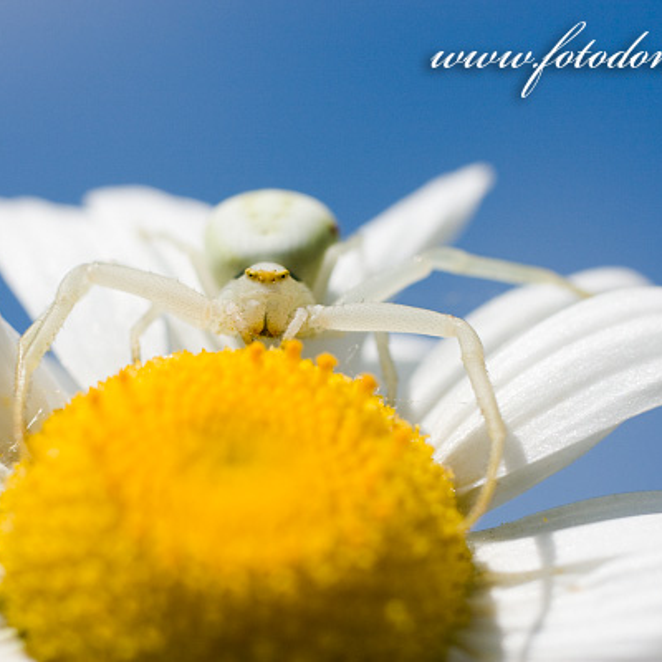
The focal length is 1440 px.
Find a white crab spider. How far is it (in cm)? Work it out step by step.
Pixel: (283, 298)
Endpoints: (60, 283), (581, 293)
Apparent span = √((581 − 60)² + (293 − 283)²) = 521 px
Physical span ≈ 2.1 cm
Depth = focal length × physical span / apparent span = 1440 × 2.1 / 521 = 5.8 cm
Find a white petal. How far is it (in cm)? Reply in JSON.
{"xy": [583, 381], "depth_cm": 5.2}
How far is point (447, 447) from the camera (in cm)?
5.3
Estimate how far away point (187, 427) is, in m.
0.045
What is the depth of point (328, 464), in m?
0.044
